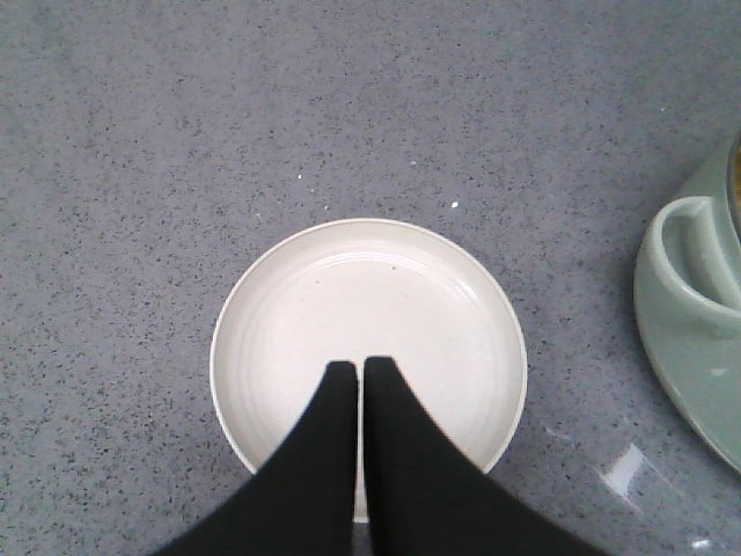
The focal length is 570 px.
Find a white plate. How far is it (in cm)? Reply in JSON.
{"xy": [351, 290], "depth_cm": 40.0}
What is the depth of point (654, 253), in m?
0.283
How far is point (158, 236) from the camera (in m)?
0.435
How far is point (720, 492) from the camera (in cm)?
34.2
